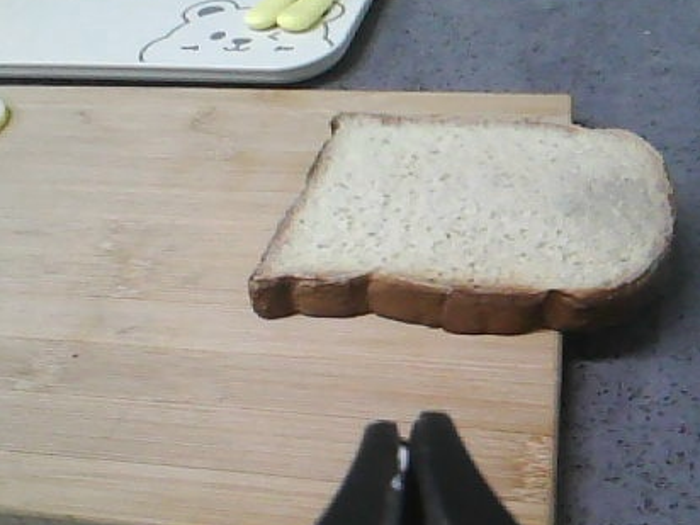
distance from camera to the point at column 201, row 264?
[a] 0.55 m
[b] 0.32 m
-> [b] 0.32 m
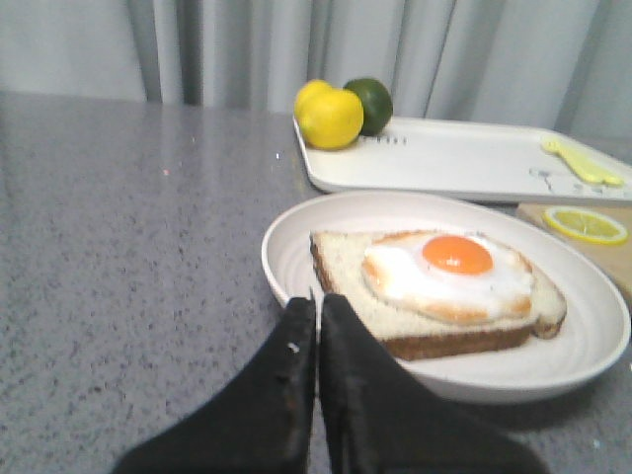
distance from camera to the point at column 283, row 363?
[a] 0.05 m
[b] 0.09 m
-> [b] 0.09 m
